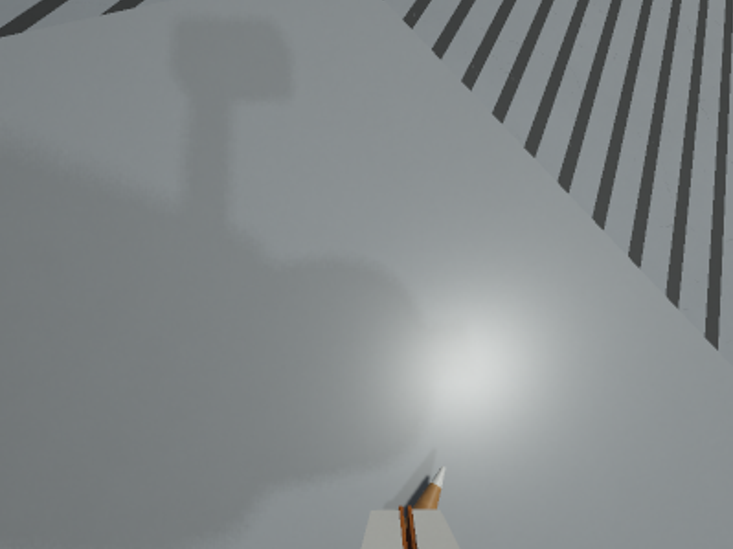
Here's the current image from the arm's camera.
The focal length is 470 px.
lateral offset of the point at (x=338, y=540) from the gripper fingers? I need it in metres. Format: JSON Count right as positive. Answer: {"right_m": -0.018}
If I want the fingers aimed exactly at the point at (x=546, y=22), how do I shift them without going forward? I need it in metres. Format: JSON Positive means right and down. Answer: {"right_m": 0.112, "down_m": -0.159}
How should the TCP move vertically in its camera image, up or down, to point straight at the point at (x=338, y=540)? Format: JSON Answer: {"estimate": "down"}
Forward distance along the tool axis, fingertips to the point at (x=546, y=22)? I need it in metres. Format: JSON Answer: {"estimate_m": 0.262}
